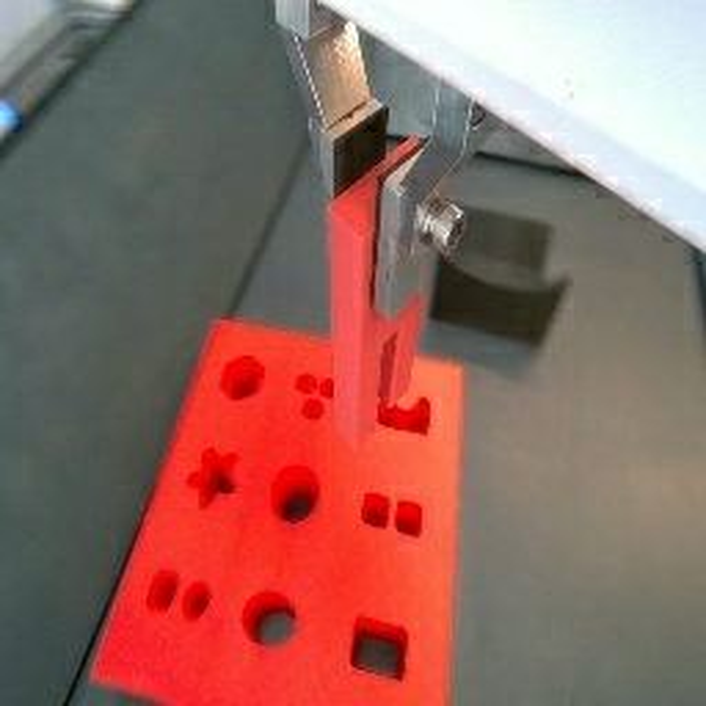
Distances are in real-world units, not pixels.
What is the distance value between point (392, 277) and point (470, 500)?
0.954ft

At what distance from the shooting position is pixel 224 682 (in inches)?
10.89

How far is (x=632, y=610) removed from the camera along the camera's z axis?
335 millimetres

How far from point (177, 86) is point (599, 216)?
510 mm

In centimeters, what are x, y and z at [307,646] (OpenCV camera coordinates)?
(-2.5, 14.4, 28.4)

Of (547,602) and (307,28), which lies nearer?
(307,28)

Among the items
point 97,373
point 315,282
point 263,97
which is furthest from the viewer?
point 263,97

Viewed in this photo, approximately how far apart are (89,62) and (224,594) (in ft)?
1.26

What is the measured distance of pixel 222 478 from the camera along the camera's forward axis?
14.25 inches

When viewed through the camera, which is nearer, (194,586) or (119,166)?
(194,586)

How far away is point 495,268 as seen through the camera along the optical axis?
0.49m

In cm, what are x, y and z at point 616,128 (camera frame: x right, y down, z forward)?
(4.2, -2.6, 6.6)

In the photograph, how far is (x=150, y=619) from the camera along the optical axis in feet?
0.97

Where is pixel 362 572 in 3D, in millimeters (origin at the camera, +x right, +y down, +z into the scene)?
(13, 115, 304)

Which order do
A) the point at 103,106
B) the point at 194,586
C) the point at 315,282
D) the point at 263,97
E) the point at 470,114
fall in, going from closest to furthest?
the point at 470,114 → the point at 194,586 → the point at 103,106 → the point at 315,282 → the point at 263,97

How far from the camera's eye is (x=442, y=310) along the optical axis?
0.45m

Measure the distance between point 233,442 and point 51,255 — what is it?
0.19 metres

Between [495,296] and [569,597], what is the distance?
0.21 m

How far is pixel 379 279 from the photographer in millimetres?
132

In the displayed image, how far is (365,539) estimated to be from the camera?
315 millimetres

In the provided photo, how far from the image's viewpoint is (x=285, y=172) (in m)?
0.56

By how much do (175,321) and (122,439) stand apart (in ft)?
0.32

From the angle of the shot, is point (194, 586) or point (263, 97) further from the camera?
point (263, 97)
